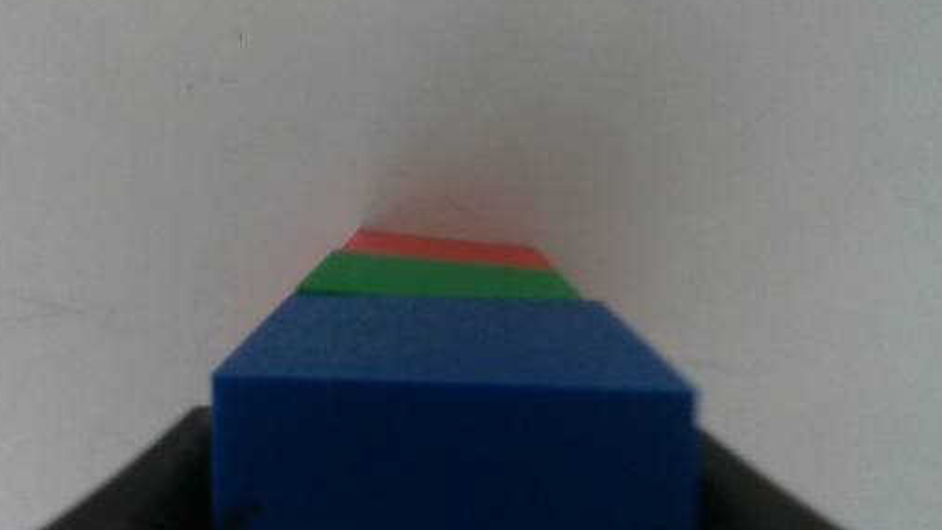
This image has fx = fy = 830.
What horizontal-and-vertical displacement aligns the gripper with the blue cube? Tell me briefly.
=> Needs 0.002 metres right and 0.020 metres up to point at the blue cube.
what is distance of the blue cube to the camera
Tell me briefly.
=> The blue cube sits about 0.093 metres away.
